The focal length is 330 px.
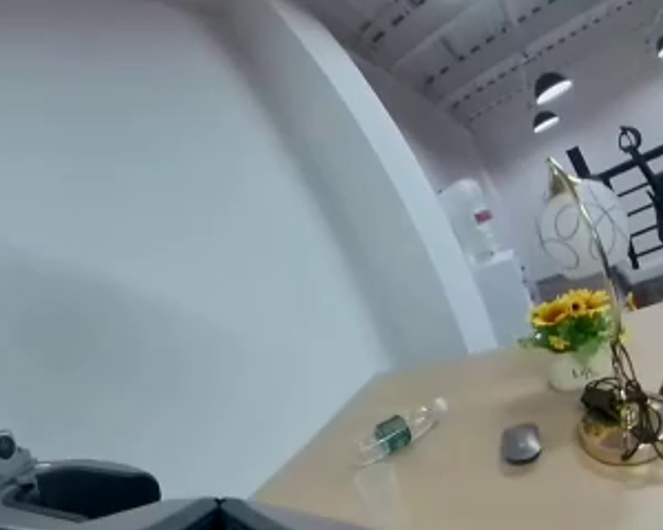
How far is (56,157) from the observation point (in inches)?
24.69

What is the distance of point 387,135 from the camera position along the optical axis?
160.3 cm

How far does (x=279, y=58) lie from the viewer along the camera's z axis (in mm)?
1446

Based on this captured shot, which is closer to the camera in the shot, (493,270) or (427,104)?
(493,270)

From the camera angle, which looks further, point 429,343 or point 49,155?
point 429,343

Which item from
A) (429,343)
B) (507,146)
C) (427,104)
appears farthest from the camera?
(507,146)

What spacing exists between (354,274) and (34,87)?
123.2cm

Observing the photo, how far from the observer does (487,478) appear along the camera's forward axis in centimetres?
46.7

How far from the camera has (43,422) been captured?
1.298 ft

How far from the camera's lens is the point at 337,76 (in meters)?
1.48

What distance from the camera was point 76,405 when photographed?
1.497ft

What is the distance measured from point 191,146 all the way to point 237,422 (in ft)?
2.71

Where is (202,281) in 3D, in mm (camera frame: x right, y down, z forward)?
(-321, 34, 802)

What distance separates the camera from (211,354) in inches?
28.88

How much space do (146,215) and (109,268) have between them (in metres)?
0.19

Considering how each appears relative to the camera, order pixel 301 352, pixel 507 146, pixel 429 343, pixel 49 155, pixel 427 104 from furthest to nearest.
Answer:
1. pixel 507 146
2. pixel 427 104
3. pixel 429 343
4. pixel 301 352
5. pixel 49 155

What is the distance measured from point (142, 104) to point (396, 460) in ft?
3.84

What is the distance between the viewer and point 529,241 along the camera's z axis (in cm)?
551.3

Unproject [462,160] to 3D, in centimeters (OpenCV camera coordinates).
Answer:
(188.4, -149.7, 494.4)

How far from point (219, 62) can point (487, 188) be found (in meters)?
5.13

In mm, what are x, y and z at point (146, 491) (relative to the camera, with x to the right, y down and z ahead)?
(-112, 145, 159)

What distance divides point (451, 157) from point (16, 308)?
4778 mm

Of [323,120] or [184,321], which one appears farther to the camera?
[323,120]
